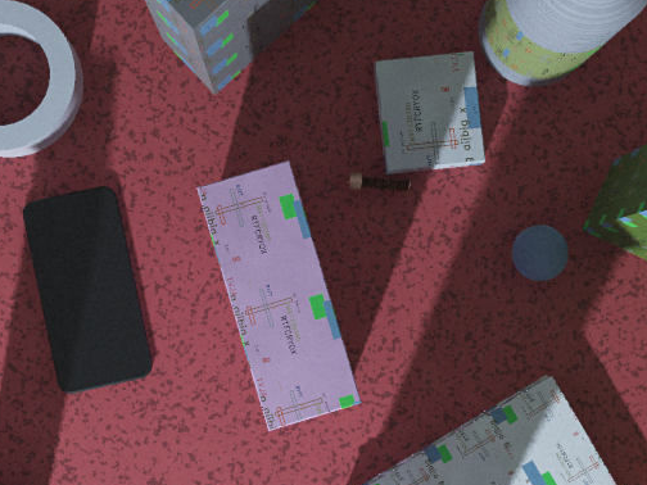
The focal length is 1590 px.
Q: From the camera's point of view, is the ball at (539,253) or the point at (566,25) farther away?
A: the ball at (539,253)
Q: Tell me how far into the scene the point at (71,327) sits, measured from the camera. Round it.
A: roughly 1.2 meters
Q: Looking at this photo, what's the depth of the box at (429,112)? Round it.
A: roughly 1.2 meters
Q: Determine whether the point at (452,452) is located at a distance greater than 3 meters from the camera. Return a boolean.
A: false
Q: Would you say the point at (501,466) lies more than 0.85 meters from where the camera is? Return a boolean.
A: true
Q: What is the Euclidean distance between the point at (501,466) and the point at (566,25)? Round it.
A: roughly 0.4 meters
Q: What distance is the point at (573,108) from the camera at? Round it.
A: roughly 1.2 meters
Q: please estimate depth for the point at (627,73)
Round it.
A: roughly 1.2 meters
